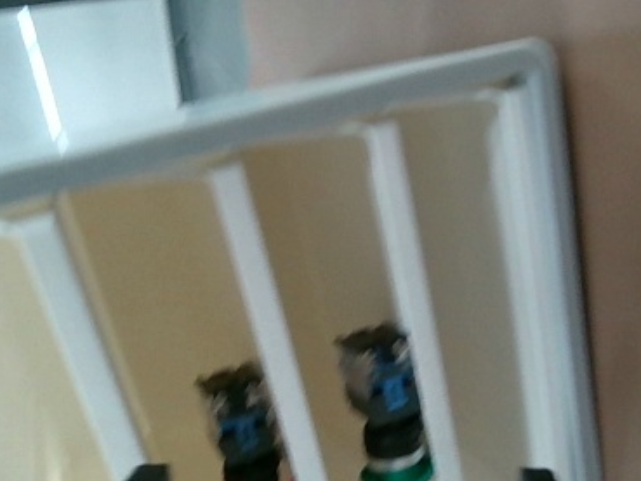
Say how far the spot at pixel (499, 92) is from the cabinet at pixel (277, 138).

Close to 10.9 centimeters.

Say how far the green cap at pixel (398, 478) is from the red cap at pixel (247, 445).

Close to 7.5 centimeters.

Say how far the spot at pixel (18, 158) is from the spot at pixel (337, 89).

Close to 11.4 centimeters.

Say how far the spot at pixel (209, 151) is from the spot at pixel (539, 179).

Close to 15.4 centimeters.

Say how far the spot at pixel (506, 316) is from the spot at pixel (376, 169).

Close to 13.1 centimeters.

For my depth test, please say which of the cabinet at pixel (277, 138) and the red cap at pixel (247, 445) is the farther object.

I'd go with the red cap.

